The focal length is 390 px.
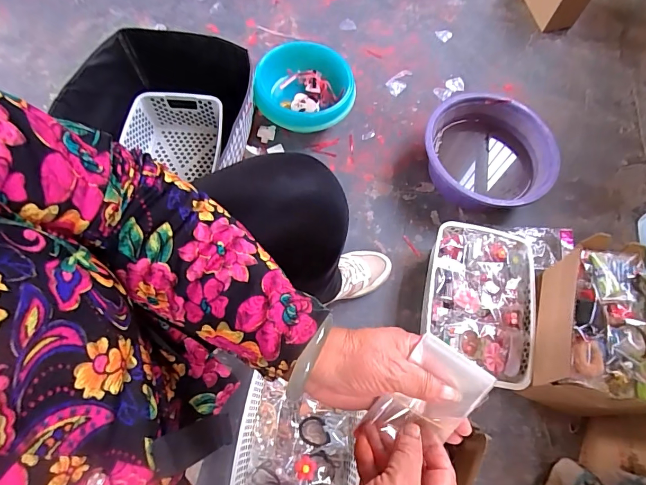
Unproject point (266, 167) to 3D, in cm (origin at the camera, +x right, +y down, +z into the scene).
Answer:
(-5.4, -7.3, 37.8)

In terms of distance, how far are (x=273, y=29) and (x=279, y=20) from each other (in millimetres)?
30

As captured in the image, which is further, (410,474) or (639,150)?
(639,150)

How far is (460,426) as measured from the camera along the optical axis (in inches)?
12.54

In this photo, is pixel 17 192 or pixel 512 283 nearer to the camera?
pixel 17 192

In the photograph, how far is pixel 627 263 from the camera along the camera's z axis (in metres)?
0.651

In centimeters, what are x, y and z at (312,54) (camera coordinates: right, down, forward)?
(-2.6, -46.4, 96.8)

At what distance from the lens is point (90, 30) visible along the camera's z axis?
108.7 centimetres

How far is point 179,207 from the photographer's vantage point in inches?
12.41

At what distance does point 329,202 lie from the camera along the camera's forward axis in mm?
395

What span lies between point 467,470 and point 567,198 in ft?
2.221

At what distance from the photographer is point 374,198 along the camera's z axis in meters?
0.927

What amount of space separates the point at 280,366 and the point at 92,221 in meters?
0.172

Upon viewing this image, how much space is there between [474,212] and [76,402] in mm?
856

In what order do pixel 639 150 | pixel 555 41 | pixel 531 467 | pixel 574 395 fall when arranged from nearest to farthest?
pixel 574 395, pixel 531 467, pixel 639 150, pixel 555 41

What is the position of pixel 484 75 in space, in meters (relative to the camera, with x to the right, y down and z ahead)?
(0.422, -0.436, 1.025)

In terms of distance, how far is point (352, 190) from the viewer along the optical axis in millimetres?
925

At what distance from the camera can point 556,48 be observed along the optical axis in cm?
113.2

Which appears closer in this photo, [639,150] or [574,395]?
[574,395]

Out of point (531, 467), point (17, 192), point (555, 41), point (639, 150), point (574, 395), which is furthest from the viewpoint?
point (555, 41)

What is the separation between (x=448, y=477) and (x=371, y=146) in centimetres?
80.6

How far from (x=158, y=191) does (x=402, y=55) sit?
1.042 meters

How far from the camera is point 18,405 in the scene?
18.8 cm
